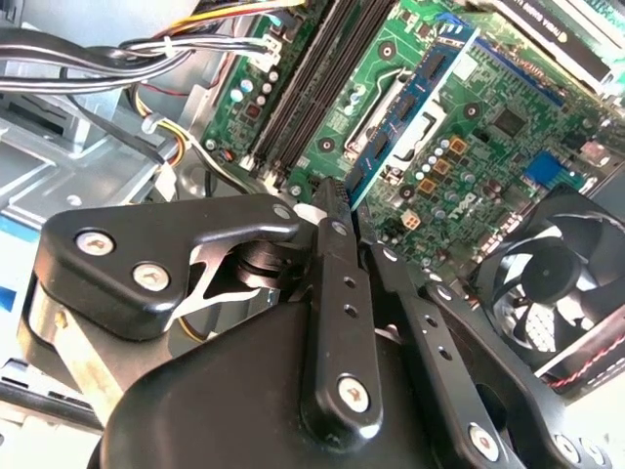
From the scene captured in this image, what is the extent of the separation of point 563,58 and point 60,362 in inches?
9.43

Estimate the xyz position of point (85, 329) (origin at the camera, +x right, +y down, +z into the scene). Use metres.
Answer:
(-0.041, 0.018, 0.070)

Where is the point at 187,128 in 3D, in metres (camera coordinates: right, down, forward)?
(-0.090, -0.075, 0.280)

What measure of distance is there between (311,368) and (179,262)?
0.034 m

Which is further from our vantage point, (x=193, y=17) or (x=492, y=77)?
(x=492, y=77)

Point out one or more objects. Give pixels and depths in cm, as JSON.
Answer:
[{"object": "stick", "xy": [415, 103], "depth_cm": 14.7}, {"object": "fan", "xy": [552, 294], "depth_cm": 21.8}]

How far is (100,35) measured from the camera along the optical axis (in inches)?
10.24

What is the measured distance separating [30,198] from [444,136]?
0.831 feet

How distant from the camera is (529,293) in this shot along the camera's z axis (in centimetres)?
23.2

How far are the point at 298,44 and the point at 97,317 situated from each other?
0.226m

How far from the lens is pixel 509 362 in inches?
3.93

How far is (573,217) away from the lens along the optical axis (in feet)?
0.760

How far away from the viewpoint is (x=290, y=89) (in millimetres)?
255

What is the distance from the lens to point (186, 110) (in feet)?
0.903

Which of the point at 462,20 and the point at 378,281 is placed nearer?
the point at 378,281

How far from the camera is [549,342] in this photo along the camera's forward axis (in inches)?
8.14

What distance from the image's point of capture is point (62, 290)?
71 millimetres

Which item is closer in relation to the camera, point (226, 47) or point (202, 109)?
point (226, 47)
